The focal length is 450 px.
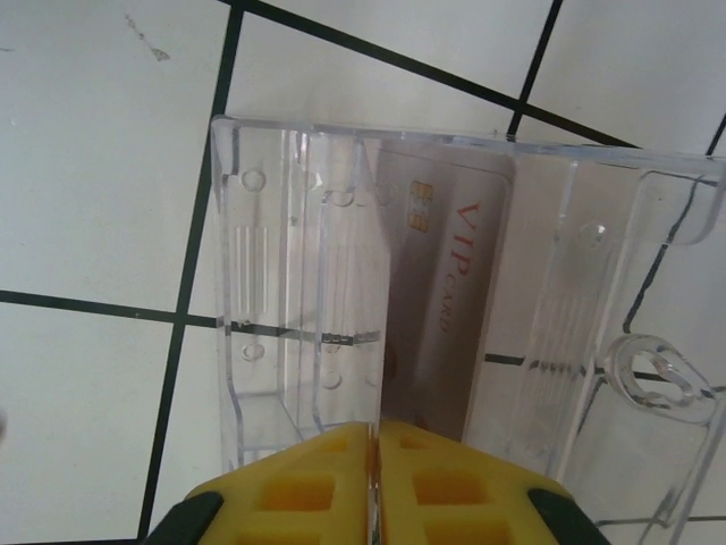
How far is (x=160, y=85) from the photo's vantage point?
0.127 meters

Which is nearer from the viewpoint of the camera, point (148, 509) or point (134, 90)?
point (134, 90)

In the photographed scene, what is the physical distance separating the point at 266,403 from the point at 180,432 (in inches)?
1.30

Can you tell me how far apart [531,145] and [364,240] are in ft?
0.230

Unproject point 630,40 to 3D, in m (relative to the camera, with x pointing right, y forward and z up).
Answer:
(0.099, 0.164, 0.088)

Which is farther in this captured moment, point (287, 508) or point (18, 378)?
point (18, 378)

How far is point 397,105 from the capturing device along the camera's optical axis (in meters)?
0.148

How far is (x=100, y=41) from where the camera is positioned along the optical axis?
0.119 m

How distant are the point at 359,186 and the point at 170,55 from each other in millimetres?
68

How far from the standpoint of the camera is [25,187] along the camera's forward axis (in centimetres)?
12.6

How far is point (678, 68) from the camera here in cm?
17.4

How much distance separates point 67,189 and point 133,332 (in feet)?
0.161

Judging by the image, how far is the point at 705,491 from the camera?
28.9cm

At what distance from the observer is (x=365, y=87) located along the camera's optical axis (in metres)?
0.143

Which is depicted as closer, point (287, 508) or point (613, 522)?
point (287, 508)

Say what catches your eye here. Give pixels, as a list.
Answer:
- credit card [437, 318]
- clear tray [284, 295]

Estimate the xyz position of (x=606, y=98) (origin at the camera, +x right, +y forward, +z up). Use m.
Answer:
(0.093, 0.169, 0.068)

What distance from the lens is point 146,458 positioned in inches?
6.54
